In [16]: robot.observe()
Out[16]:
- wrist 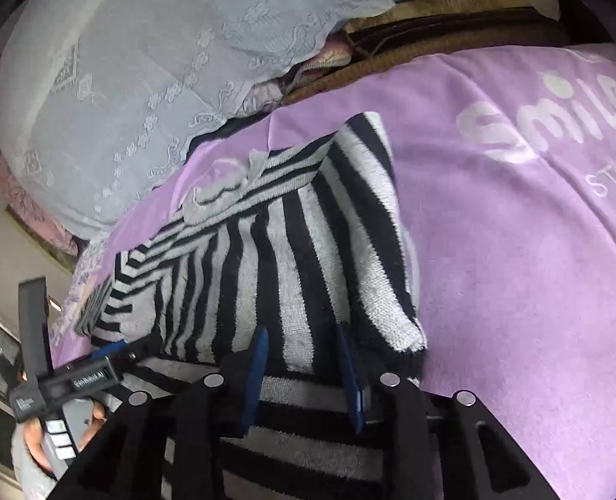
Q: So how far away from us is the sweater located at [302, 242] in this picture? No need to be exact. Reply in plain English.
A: Somewhere near 16 cm.
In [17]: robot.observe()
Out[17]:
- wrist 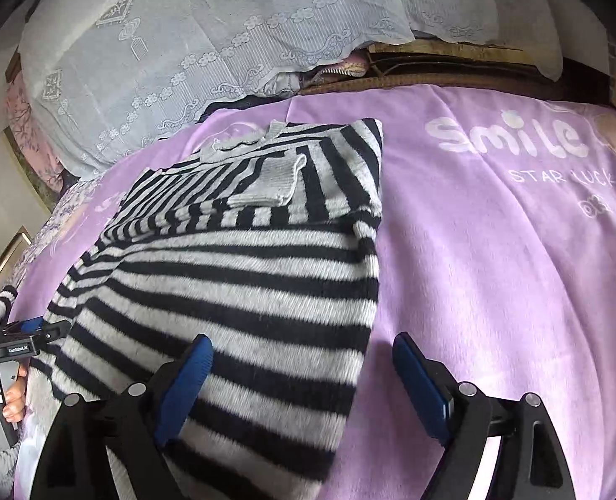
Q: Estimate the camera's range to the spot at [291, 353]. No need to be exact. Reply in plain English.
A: It's roughly 12 cm from the lens.
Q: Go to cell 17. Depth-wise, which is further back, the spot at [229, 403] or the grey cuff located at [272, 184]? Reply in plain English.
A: The grey cuff located at [272, 184] is deeper.
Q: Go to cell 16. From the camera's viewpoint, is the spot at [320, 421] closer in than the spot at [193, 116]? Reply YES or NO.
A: YES
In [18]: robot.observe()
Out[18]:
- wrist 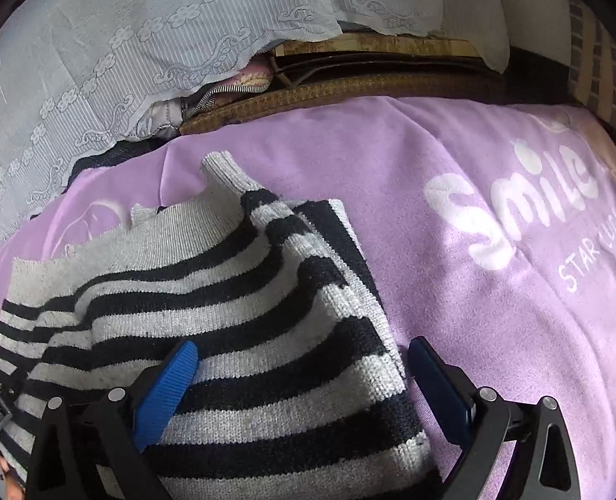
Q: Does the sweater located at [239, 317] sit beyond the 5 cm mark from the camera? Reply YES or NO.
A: YES
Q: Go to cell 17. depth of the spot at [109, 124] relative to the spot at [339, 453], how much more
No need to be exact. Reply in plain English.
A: It's 55 cm deeper.
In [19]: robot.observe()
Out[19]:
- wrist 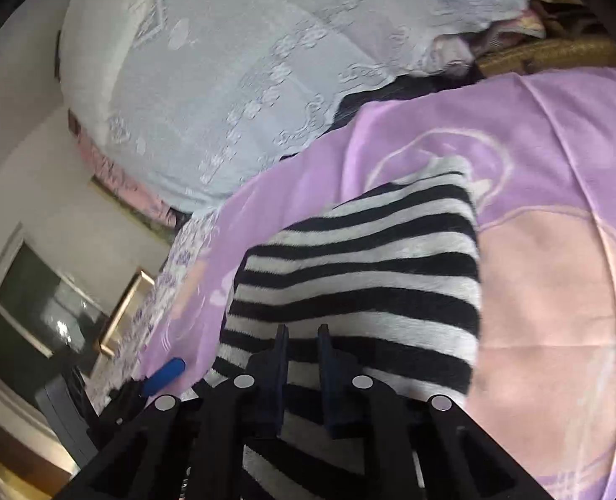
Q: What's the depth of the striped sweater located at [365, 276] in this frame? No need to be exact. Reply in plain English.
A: 14 cm, roughly.
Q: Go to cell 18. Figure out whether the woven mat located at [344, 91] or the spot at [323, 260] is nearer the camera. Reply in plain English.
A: The spot at [323, 260], it seems.
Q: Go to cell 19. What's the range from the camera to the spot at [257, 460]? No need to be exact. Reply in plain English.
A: Depth: 10 cm.
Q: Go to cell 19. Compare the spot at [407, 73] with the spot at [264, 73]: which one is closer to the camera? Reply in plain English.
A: The spot at [407, 73] is closer to the camera.
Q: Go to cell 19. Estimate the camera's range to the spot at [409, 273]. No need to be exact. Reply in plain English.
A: 12 cm from the camera.
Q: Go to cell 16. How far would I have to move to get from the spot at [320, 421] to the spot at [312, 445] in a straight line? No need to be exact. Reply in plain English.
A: Close to 1 cm.
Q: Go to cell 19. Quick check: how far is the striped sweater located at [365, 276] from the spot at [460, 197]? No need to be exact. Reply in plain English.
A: Roughly 8 cm.
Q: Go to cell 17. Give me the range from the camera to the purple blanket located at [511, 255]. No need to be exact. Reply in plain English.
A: Depth: 13 cm.
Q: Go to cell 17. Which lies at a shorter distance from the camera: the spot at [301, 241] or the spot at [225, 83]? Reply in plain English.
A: Closer: the spot at [301, 241]
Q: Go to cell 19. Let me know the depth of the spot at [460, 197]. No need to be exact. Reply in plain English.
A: It's about 14 cm away.
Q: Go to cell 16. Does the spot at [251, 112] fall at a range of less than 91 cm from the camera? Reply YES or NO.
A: YES
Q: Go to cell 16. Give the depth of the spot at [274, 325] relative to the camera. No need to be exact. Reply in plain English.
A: I'd say 13 cm.
